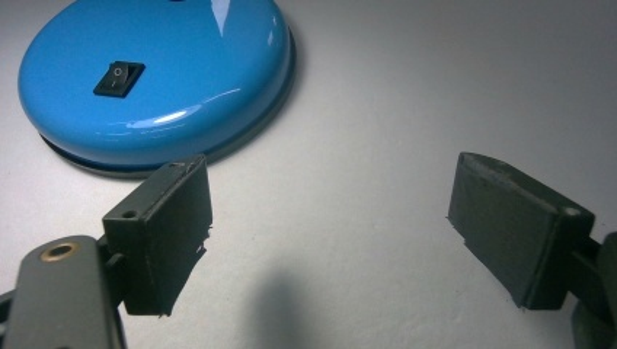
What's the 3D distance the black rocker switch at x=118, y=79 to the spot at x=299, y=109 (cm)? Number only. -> 8.4
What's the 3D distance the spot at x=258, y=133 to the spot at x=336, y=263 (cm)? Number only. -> 7.3
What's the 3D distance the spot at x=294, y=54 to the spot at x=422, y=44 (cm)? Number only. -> 7.6
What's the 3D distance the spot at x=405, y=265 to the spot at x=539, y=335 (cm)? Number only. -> 4.8
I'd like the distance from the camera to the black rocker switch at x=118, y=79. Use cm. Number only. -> 14.2
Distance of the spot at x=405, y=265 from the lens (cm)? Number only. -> 12.0
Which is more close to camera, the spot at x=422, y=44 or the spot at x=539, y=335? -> spot at x=539, y=335
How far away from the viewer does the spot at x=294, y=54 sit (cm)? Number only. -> 17.4
